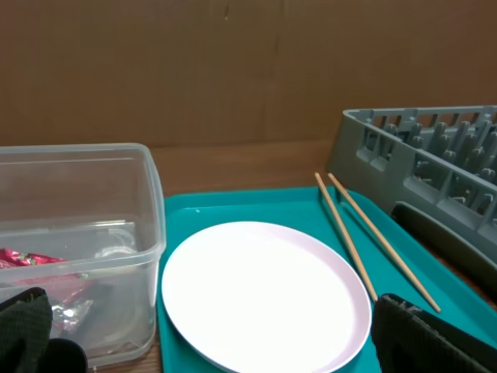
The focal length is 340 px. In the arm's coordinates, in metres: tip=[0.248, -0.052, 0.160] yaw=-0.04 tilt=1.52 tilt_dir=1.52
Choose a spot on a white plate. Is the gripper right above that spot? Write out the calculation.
White plate: at (268, 306)
Spot straight below the gripper: below the picture
Gap right in the picture ≈ 0.064 m
Gap up in the picture ≈ 0.150 m
Picture right, in the arm's axes = (cos(yaw), sin(yaw)) = (cos(-0.04), sin(-0.04)) = (0.999, -0.040)
Picture up, in the arm's axes = (-sin(yaw), cos(yaw)) = (0.040, 0.999)
Move = gap right × picture right + gap up × picture up = 0.064 × (0.999, -0.040) + 0.150 × (0.040, 0.999) = (0.070, 0.147) m
Target = tip + move = (0.248, -0.052) + (0.070, 0.147) = (0.318, 0.095) m
Length of the move = √(0.070² + 0.147²) = 0.163 m
Lined up (within 0.02 m)? 0.163 ≥ 0.02, so no
